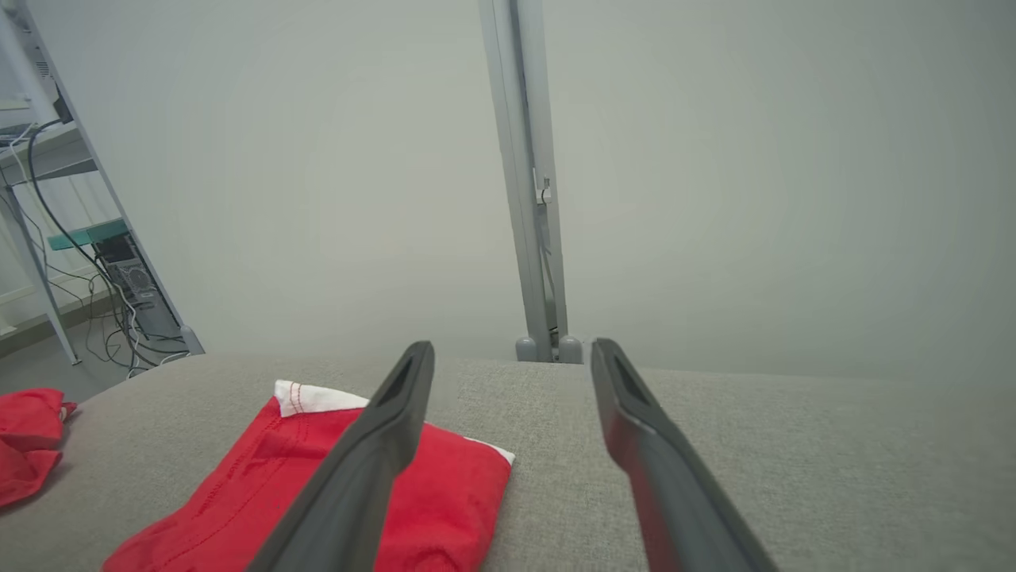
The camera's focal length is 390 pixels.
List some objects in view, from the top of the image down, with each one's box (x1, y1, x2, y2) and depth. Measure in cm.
1. white partition panel: [29, 0, 525, 358], 70.0 cm
2. white partition panel: [543, 0, 1016, 381], 47.3 cm
3. grey desk: [0, 347, 1016, 572], 22.4 cm
4. red folded cloth: [103, 381, 514, 572], 19.8 cm

